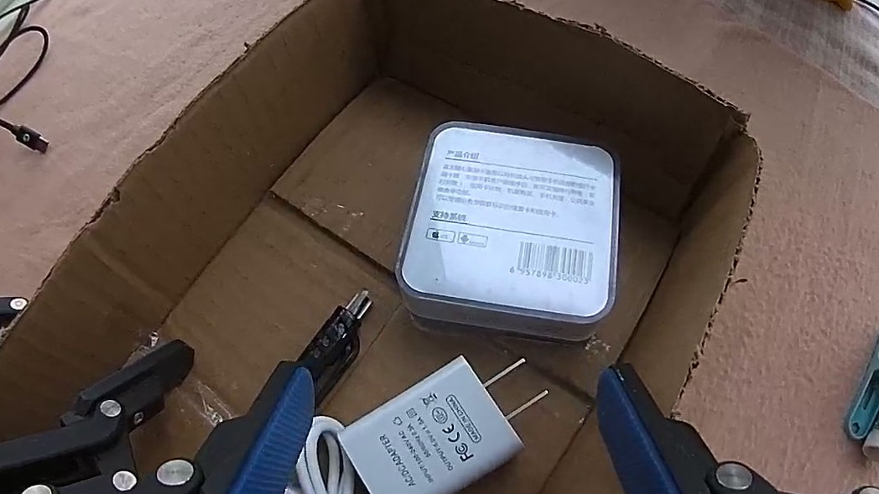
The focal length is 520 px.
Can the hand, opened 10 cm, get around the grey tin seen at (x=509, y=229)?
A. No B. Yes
B. Yes

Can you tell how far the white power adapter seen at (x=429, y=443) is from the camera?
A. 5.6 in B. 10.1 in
A. 5.6 in

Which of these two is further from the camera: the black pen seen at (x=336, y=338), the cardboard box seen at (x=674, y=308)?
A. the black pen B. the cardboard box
A. the black pen

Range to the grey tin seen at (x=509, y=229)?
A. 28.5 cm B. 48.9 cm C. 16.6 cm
C. 16.6 cm

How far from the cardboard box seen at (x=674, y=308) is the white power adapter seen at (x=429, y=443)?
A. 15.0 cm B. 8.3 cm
B. 8.3 cm

